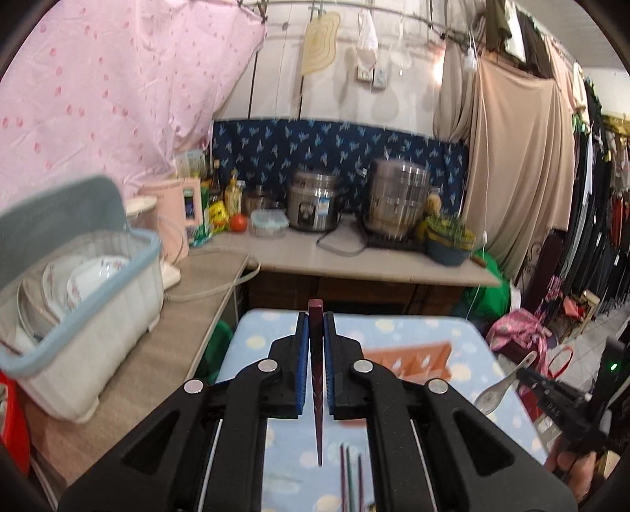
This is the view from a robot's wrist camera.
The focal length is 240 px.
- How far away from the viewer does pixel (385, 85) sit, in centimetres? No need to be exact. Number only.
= 109
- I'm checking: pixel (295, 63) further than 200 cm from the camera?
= No
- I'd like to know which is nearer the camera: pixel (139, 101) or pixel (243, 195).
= pixel (139, 101)
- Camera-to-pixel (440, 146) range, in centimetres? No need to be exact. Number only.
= 114
